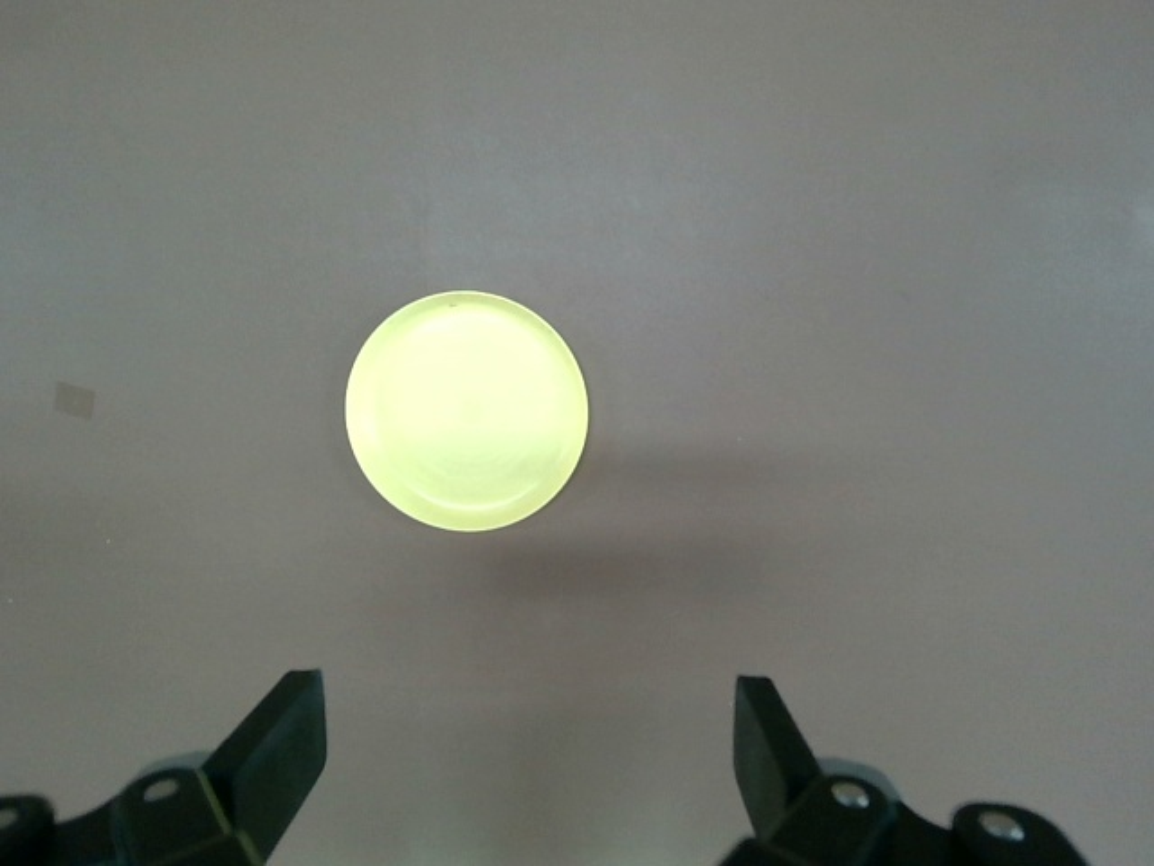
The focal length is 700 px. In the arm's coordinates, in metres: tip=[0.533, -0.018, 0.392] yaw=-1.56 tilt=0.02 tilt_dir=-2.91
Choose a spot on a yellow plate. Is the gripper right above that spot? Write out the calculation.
Yellow plate: pixel (466, 405)
Going straight down, the gripper lands at: (561, 446)
Error right in the image ≈ -0.075 m
Error up in the image ≈ 0.034 m
Image right, in the arm's axes = (cos(yaw), sin(yaw)) = (cos(-1.56), sin(-1.56)) = (0.011, -1.000)
Image up, in the arm's axes = (-sin(yaw), cos(yaw)) = (1.000, 0.011)
Move = error right × image right + error up × image up = -0.075 × (0.011, -1.000) + 0.034 × (1.000, 0.011) = (0.033, 0.075) m
Target = tip + move = (0.533, -0.018) + (0.033, 0.075) = (0.566, 0.057) m
Distance to move = √(0.033² + 0.075²) = 0.082 m
Lined up (within 0.02 m)? 0.082 ≥ 0.02, so no
